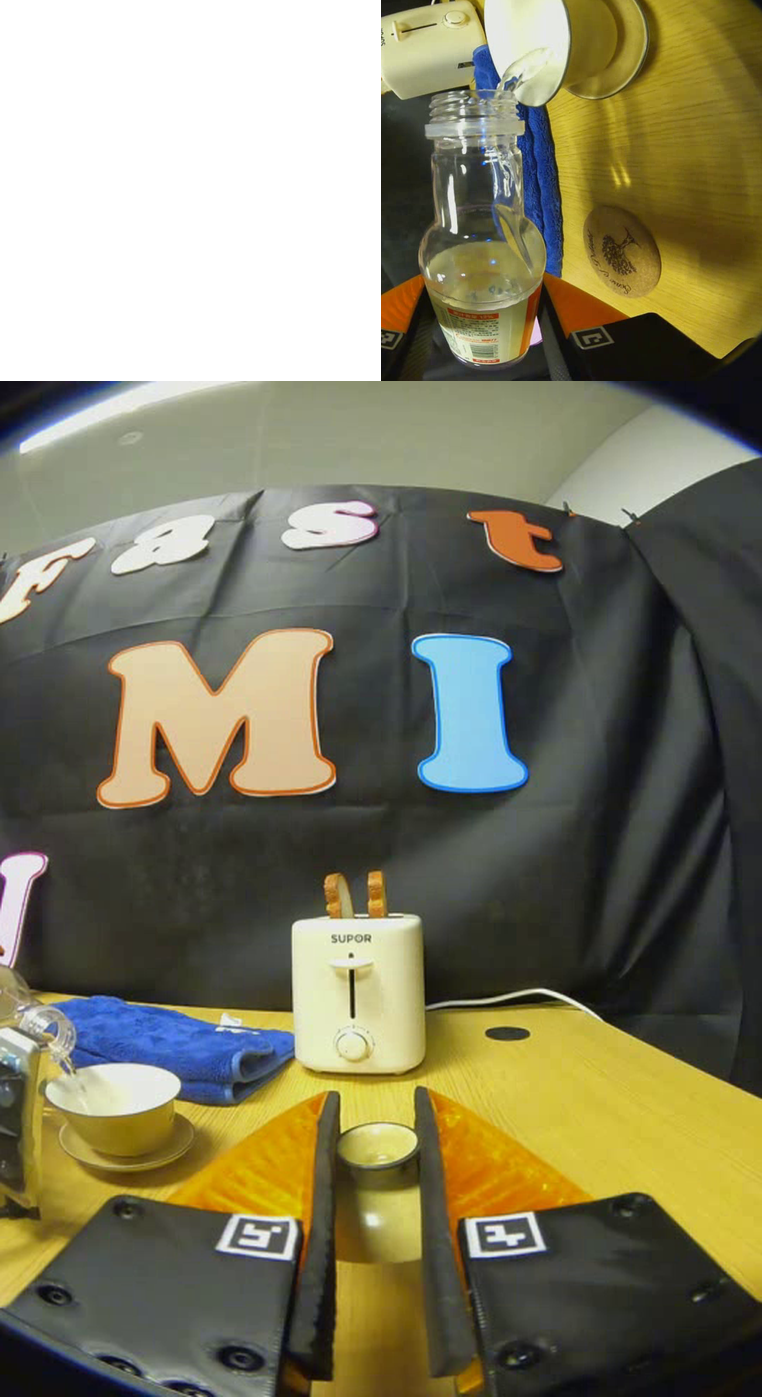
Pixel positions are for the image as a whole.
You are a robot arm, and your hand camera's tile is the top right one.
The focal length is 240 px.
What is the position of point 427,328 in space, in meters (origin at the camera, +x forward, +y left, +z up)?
(0.075, 0.059, -0.078)

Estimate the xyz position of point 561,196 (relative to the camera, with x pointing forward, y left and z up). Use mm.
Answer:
(252, 10, -7)

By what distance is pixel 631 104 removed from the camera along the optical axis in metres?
0.138

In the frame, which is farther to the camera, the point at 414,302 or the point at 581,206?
the point at 581,206

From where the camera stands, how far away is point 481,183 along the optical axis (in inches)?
2.98

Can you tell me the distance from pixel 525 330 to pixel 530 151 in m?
0.176

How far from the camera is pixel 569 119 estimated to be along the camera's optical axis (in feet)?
0.646

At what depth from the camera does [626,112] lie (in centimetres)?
14.5

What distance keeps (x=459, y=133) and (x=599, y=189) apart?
0.143m

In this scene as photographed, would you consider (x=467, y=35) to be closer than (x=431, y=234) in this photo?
No

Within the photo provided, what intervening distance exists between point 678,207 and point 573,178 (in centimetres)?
11.4

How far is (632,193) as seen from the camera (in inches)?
6.51

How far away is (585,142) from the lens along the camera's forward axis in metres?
0.191

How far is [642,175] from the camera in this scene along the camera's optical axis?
0.152 metres

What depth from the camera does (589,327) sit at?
0.083m

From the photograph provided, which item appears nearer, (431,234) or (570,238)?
(431,234)

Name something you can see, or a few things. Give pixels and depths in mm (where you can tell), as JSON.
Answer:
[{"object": "round cork coaster", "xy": [622, 251], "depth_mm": 188}, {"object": "teacup", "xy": [532, 31]}, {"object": "blue towel", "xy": [540, 189]}, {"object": "cream toaster", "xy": [427, 49], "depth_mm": 174}, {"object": "wooden counter", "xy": [711, 153]}, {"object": "water bottle", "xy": [482, 232]}]
